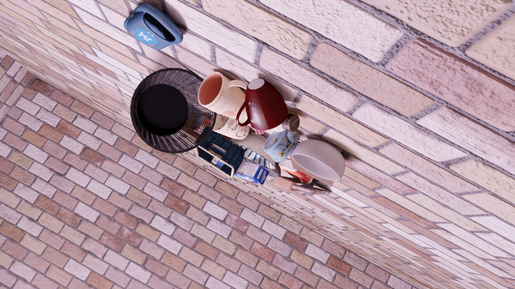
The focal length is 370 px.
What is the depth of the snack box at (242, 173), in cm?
130.1
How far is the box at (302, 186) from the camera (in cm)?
134.1
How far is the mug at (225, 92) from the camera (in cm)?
85.3
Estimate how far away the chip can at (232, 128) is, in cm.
130.3
